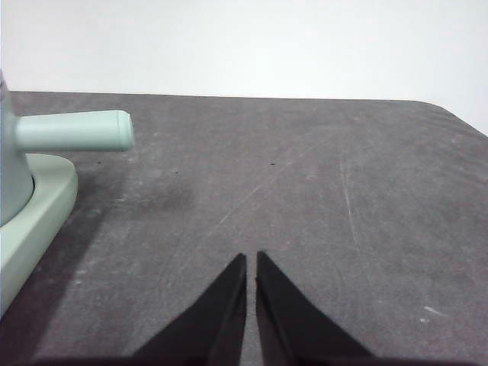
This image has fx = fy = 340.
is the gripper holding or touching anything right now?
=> Nothing that I can see
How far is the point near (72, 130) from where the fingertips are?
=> Roughly 19.6 centimetres
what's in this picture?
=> A mostly bare, scuffed dark grey surface with a pale green object with a cylindrical part sticking out at the left edge, and dark gripper fingers at the bottom.
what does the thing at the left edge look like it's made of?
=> Smooth plastic, by the look of it
